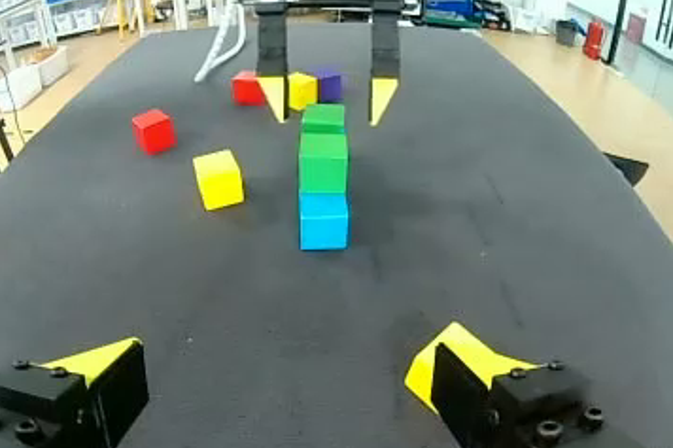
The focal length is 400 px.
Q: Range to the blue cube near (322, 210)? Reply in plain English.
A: About 25.0 centimeters from the camera.
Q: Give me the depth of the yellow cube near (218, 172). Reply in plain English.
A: Its depth is about 28.2 centimeters.
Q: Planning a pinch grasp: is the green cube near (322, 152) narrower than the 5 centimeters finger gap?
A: Yes.
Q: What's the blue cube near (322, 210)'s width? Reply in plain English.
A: I'd say 3.0 centimeters.
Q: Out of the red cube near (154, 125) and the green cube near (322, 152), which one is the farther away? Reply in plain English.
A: I think the red cube.
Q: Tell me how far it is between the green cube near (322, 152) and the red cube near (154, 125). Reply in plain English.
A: About 18.6 centimeters, straight-line.
